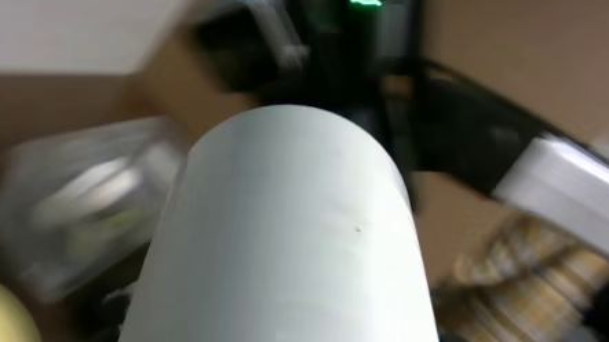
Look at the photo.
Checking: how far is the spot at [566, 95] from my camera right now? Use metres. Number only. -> 0.844
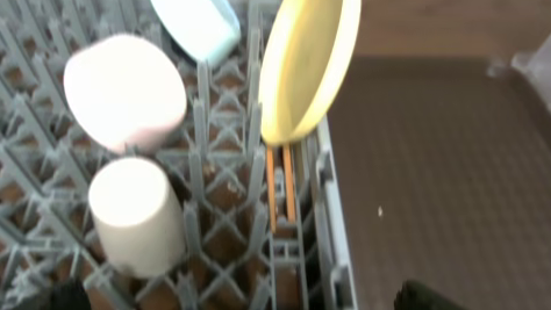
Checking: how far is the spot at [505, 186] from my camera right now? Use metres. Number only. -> 0.437
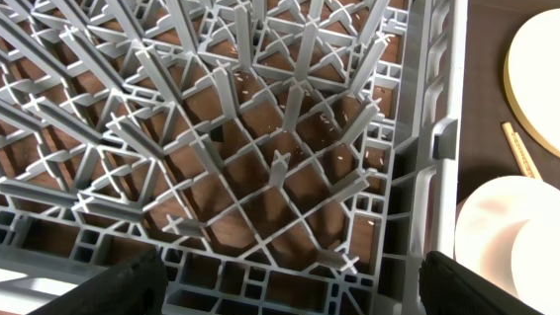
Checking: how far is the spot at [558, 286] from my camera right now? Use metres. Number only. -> 0.190
